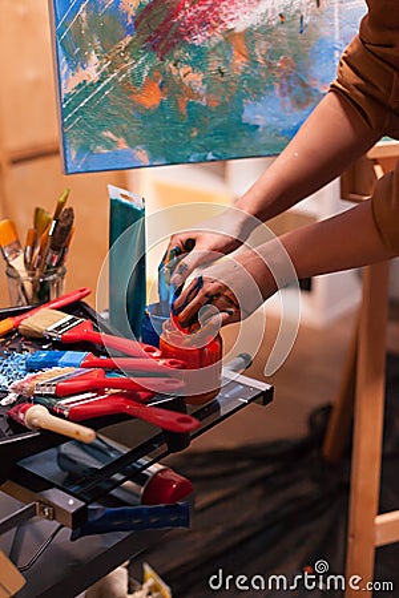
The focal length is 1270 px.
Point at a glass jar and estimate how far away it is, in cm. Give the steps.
Position in the image: (194, 360)
Edges: (170, 320), (213, 398)
Size in the image = √((213 - 170)² + (398 - 320)²) = 89 px
True size ≈ 9.8 cm
Distance = focal length · true size / size in the image = 1270 · 9.8 / 89 = 139.8 cm
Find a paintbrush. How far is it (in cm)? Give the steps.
Position in the image: (89, 383)
Edges: (12, 383), (182, 384)
Size in the image = √((182 - 12)² + (384 - 383)²) = 170 px
True size ≈ 18.2 cm
Distance = focal length · true size / size in the image = 1270 · 18.2 / 170 = 136.0 cm
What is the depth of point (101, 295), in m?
1.60
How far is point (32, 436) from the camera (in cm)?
129.7
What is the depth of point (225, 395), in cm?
145.4
